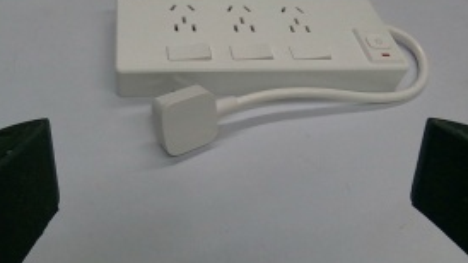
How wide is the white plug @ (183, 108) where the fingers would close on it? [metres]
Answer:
It's about 0.04 metres across.
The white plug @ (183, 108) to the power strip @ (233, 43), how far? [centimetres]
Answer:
approx 8 centimetres
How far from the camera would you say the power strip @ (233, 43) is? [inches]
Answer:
10 inches from the camera.
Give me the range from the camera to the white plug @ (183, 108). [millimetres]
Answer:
Around 213 millimetres.
